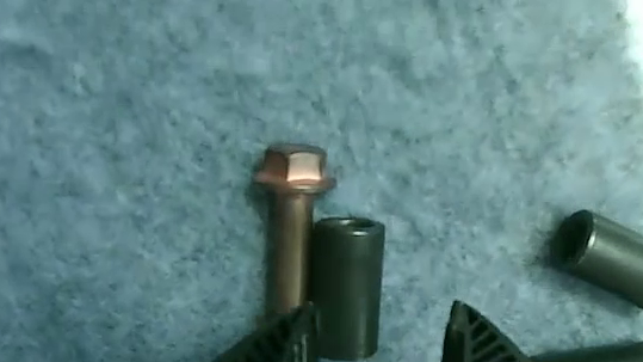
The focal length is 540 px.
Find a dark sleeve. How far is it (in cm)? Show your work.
Pixel: (347, 286)
Endpoints: (340, 360), (349, 217)
Size in pixels = sqrt((349 - 340)^2 + (360 - 217)^2) = 143 px
Physical size ≈ 3.7 cm
Distance from the camera = focal length * physical size / size in pixels = 540 * 3.7 / 143 = 14.0 cm
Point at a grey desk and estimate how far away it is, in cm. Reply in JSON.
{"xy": [110, 77], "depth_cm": 13.6}
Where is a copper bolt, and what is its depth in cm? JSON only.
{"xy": [291, 232], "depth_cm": 13.7}
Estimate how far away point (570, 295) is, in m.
0.152
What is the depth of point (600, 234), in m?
0.133
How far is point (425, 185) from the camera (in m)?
0.144
